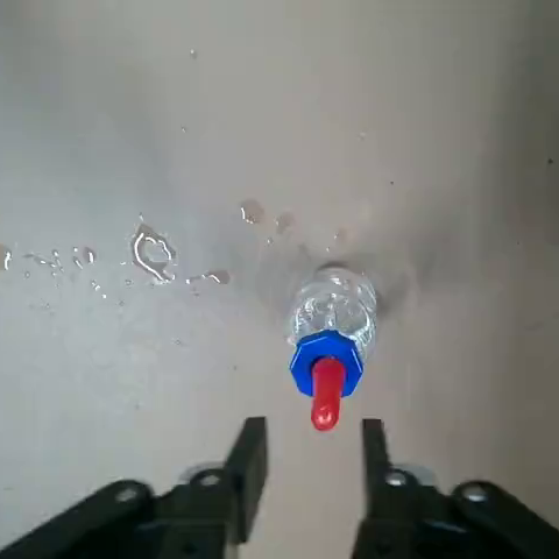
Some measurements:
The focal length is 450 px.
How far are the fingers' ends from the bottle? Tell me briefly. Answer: My estimate: 3.3 inches.
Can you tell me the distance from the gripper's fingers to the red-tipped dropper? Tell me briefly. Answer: The fingertips are 2.1 inches from the red-tipped dropper.
